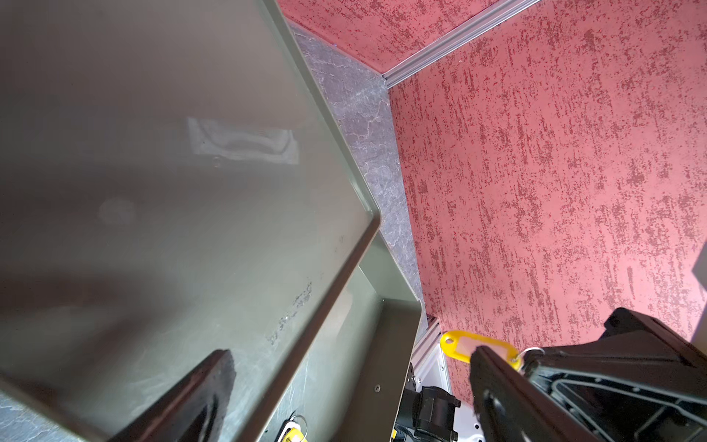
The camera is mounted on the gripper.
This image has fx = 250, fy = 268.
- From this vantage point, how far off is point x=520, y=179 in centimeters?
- about 61.9 centimetres
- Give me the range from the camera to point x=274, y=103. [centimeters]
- about 16.6 centimetres
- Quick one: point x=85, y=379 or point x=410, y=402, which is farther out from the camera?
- point x=410, y=402
